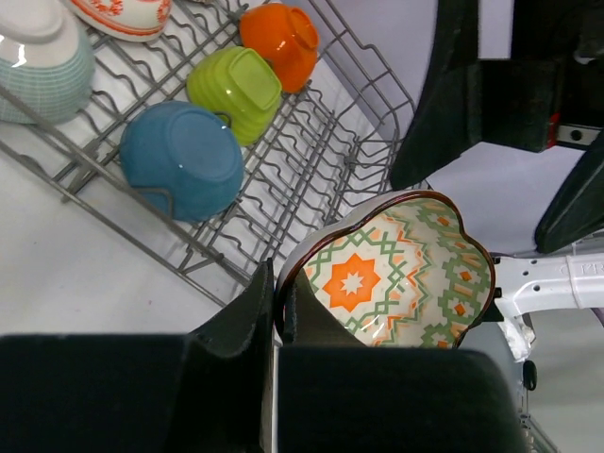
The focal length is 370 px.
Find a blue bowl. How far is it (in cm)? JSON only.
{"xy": [181, 158], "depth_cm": 30.4}
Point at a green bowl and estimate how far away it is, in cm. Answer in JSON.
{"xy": [233, 82], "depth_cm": 37.1}
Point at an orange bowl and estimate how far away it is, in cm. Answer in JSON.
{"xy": [277, 30], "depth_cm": 43.6}
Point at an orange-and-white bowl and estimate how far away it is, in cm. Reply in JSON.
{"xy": [137, 21], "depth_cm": 33.2}
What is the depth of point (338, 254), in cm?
15.6
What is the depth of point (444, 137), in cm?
21.1
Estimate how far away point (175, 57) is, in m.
0.391
